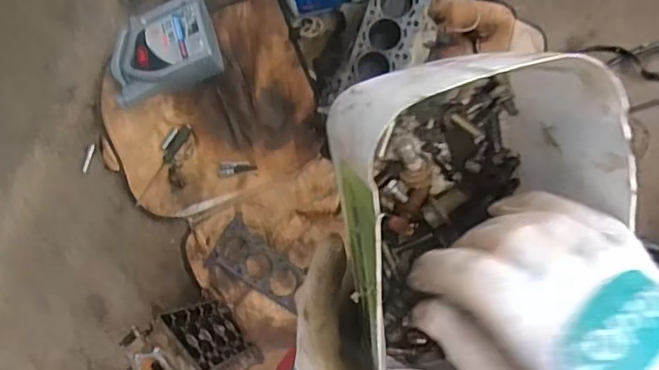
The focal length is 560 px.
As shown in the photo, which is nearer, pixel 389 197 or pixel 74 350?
pixel 389 197

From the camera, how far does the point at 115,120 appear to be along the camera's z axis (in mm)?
1433

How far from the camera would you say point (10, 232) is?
1429 mm

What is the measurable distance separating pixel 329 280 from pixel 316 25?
124.4cm

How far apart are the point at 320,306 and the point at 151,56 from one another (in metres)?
1.208

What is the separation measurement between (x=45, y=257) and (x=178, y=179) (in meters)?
0.418

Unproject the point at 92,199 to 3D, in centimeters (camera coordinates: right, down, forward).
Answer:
(-63.5, 4.0, 143.7)

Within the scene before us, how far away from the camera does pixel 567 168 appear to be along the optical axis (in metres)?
0.311

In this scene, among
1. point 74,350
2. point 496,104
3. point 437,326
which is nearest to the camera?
point 437,326

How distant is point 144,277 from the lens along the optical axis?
141.9 centimetres

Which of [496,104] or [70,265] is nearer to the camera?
[496,104]

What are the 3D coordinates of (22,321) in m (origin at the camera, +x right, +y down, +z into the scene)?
(-0.823, 0.364, 1.392)

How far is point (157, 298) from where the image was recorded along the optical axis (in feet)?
4.586

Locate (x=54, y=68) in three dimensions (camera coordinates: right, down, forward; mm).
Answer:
(-738, -310, 1457)

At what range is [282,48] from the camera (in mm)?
1465

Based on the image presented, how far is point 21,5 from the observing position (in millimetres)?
1469

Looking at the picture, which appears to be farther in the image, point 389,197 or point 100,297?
point 100,297

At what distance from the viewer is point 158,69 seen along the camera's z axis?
138.5 cm

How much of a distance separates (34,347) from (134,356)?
51.2 centimetres

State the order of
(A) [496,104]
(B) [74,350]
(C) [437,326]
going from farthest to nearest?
(B) [74,350] → (A) [496,104] → (C) [437,326]

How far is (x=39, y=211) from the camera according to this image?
1.444 metres

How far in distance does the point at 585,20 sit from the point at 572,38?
0.058 meters

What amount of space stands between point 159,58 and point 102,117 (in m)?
0.235
